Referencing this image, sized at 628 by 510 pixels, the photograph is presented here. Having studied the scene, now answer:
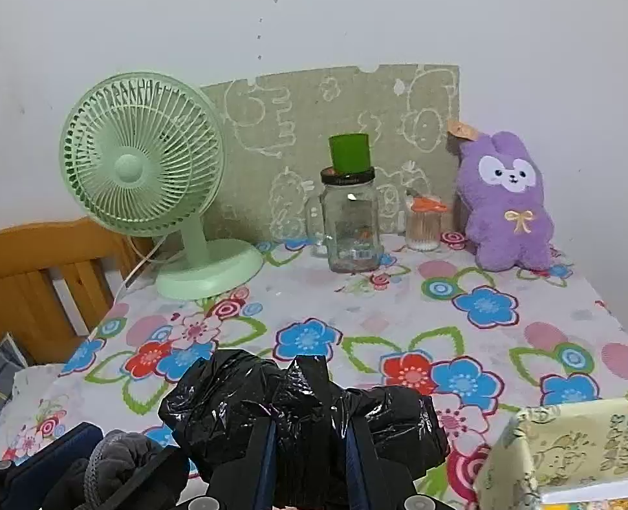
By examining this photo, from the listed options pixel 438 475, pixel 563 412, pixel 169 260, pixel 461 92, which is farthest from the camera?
pixel 169 260

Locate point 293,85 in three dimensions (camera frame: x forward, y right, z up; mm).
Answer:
(591, -30, 271)

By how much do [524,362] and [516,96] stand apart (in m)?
0.438

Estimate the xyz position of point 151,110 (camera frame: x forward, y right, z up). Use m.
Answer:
(0.402, -0.178, 0.168)

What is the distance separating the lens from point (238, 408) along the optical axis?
0.394ft

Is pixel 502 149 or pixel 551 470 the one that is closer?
pixel 551 470

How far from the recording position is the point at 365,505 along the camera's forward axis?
7.2 cm

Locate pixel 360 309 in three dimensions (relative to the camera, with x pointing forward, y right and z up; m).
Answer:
(0.472, 0.056, -0.065)

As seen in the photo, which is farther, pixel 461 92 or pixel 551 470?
pixel 461 92

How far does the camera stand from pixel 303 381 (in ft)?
0.381

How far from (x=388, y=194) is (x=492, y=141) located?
0.645ft

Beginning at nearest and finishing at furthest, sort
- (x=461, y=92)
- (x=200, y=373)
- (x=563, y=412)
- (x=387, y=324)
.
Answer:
(x=200, y=373)
(x=563, y=412)
(x=387, y=324)
(x=461, y=92)

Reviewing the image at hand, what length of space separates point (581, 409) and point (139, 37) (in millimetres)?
745

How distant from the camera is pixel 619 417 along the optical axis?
173 millimetres

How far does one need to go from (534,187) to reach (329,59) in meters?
0.358

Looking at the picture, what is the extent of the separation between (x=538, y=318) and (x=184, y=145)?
1.489 feet

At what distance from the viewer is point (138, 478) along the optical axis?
0.101 meters

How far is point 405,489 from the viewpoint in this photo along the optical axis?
0.078 metres

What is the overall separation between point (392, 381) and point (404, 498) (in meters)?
0.293

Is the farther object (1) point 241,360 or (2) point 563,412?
(2) point 563,412

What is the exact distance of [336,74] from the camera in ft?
1.898

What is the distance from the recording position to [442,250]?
0.599 m

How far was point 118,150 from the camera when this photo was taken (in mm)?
411
